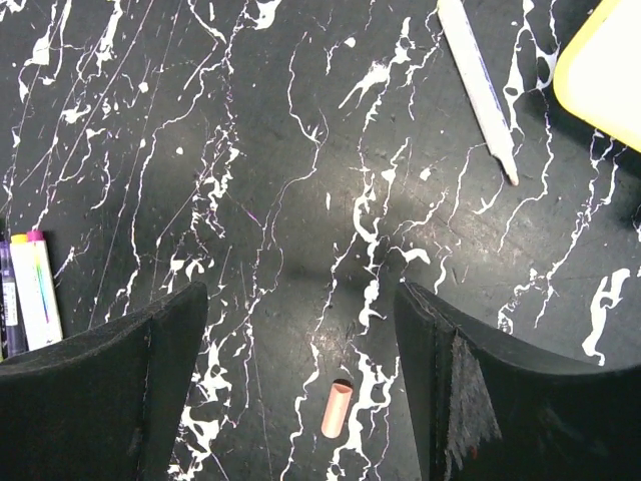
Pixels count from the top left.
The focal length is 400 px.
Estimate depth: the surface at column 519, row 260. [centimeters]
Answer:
Approximately 22.6 cm
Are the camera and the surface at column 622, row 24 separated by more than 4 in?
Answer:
Yes
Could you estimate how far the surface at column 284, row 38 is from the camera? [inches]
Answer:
Approximately 9.4 in
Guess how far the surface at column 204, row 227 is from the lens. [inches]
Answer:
Approximately 10.0 in
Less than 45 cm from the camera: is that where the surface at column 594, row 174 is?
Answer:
Yes
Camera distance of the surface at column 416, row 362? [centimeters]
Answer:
Approximately 11.7 cm
